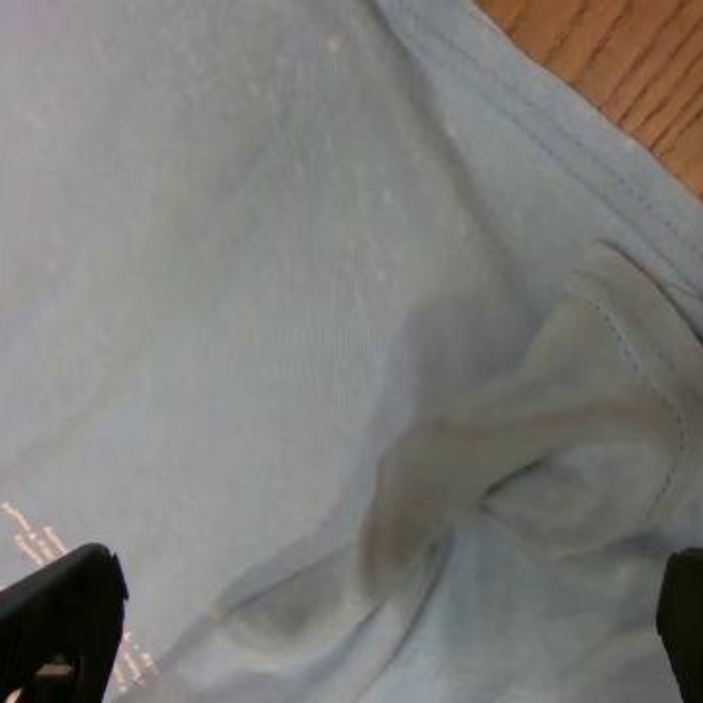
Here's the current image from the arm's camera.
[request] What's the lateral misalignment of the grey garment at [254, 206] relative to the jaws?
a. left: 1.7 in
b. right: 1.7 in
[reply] a
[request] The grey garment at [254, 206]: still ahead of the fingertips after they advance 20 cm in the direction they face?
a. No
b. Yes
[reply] a
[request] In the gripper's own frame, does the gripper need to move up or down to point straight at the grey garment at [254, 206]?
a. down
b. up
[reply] b
